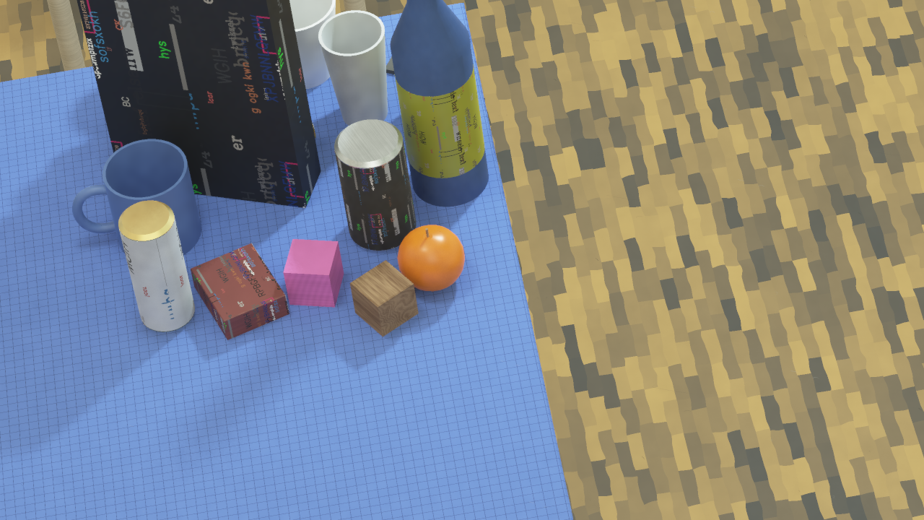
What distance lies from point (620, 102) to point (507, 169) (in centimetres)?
18.7

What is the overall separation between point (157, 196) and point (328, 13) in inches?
11.35

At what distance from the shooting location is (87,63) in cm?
505.9

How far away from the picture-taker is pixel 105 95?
11.786ft

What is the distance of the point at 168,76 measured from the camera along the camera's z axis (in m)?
3.547

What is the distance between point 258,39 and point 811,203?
1.416 metres

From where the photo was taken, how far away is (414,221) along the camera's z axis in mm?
3587

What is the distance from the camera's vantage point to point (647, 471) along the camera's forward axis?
14.597 feet

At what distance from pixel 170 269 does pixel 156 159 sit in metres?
0.173

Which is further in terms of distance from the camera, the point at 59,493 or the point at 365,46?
the point at 365,46

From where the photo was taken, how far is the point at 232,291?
3527 mm

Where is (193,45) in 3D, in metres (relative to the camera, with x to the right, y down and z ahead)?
(-0.256, -0.204, 3.507)

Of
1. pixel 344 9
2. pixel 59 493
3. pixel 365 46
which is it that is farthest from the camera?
pixel 344 9

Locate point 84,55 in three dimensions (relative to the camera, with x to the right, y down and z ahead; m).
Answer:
(-0.519, -0.280, 5.070)

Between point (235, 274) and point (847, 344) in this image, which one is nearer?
point (235, 274)

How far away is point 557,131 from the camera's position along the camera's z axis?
4871mm

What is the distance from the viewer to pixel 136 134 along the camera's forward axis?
3622 millimetres
